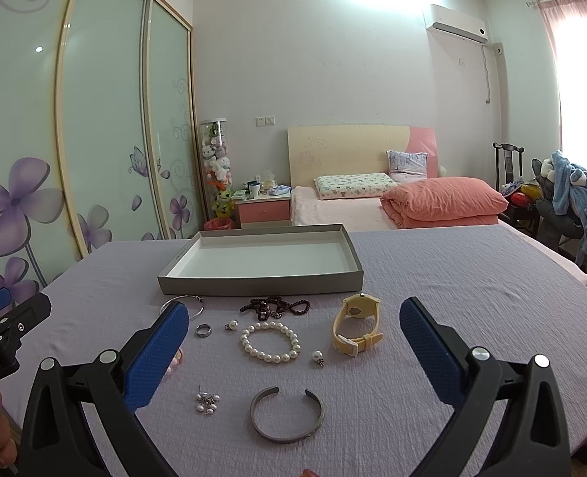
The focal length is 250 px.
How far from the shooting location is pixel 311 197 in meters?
1.962

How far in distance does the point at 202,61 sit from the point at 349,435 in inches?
104.67

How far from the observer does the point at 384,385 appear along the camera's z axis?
0.207 meters

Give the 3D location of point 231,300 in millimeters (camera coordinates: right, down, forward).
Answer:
(-91, 91, 359)

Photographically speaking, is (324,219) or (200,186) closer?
(324,219)

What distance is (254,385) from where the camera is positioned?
0.221 metres

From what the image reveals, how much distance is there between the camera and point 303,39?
5.936ft

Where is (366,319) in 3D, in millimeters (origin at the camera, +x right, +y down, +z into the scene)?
(92, 103, 303)

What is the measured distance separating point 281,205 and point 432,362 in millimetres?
2007

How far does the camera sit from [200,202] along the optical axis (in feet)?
7.417

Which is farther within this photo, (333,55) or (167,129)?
(333,55)

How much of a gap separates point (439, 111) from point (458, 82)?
46.5 centimetres

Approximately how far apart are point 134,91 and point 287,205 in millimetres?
1442

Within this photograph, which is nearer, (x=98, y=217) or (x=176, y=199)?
(x=98, y=217)

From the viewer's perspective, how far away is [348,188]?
1855 millimetres

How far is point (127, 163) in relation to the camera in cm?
118.3

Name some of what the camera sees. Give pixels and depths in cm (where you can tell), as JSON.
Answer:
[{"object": "yellow watch", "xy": [357, 323], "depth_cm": 29.6}, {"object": "pearl earring", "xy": [318, 357], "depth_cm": 24.5}, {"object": "gray open cuff", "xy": [287, 416], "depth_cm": 18.7}, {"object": "dark bead string", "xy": [275, 307]}, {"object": "purple bedspread", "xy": [460, 290], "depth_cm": 32.1}, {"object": "gray tray", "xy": [262, 282], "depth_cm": 35.2}]

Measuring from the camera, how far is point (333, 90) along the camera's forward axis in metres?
1.999
